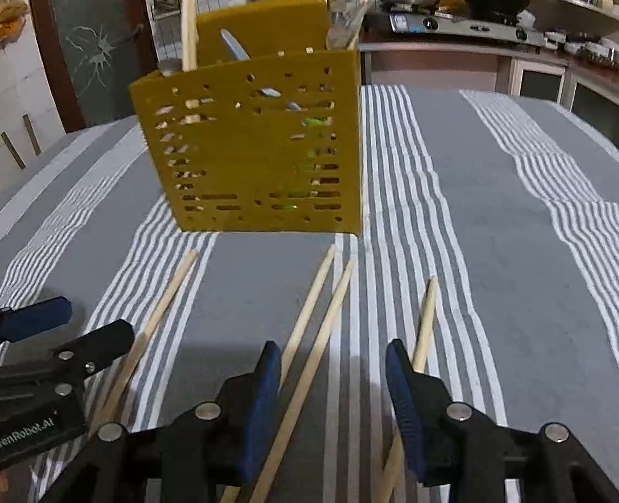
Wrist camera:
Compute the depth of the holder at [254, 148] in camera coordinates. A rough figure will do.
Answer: 21 cm
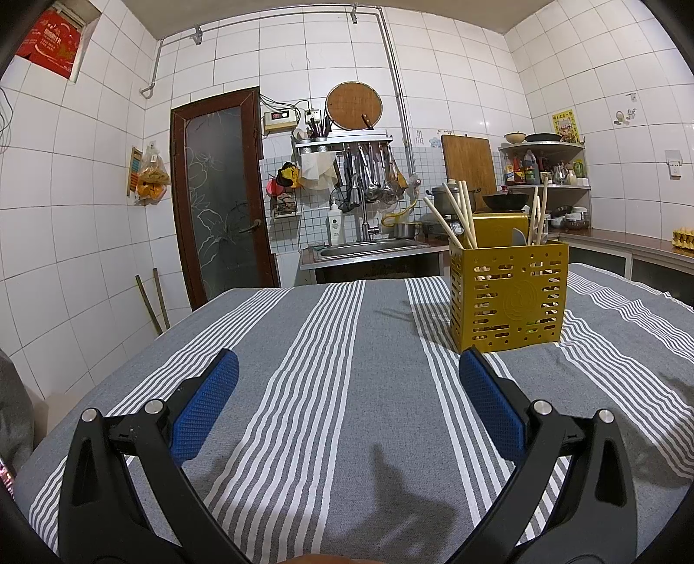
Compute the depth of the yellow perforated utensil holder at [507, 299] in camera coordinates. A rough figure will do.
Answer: 27 cm
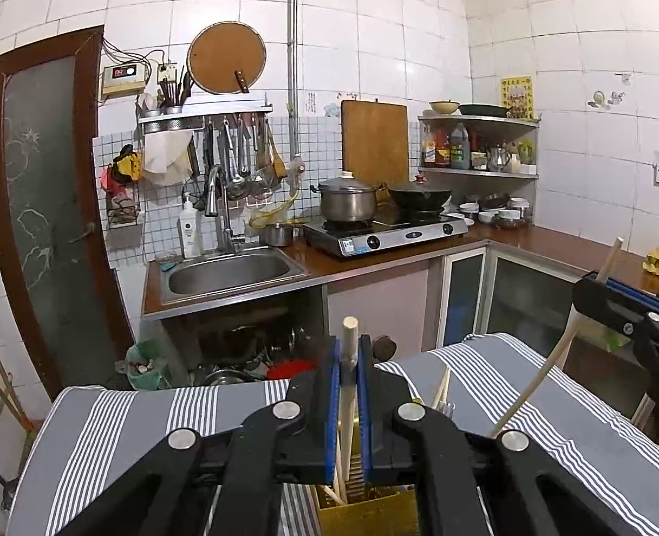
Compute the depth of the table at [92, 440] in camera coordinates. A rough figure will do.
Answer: 41 cm
